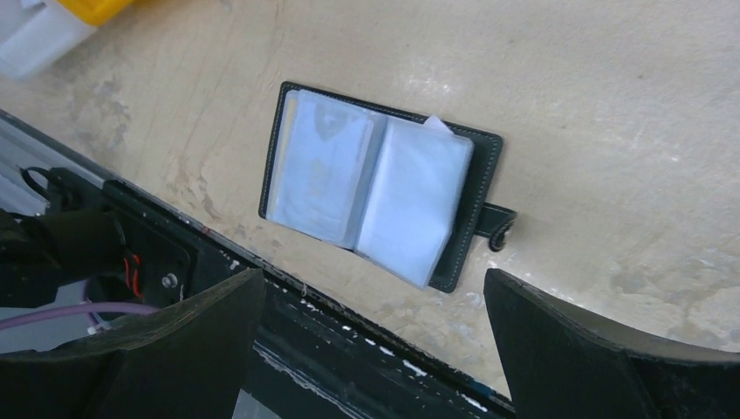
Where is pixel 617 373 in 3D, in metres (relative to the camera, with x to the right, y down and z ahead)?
(0.043, 0.028, 0.067)

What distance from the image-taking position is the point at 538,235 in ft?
0.74

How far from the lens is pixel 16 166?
41.5cm

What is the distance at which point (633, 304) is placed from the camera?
8.32 inches

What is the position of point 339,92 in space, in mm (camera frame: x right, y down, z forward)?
(-25, -83, 257)

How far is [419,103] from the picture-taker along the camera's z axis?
0.24m

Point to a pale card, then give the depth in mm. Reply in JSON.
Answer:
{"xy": [318, 170], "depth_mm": 258}

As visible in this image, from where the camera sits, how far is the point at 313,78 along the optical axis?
0.863 ft

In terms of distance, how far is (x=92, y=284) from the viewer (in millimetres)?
392

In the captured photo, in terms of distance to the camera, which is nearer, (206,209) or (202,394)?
(202,394)

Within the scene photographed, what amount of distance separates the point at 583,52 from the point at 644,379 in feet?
0.63

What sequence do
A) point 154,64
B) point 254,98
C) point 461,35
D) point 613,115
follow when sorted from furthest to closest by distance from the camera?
1. point 154,64
2. point 254,98
3. point 461,35
4. point 613,115

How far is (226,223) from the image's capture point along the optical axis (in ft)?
1.04

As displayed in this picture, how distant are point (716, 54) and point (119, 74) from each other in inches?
16.76

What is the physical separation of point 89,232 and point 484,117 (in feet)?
1.10

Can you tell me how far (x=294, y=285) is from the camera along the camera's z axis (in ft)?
0.99

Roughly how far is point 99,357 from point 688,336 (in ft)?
0.86

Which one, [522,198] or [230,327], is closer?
[230,327]
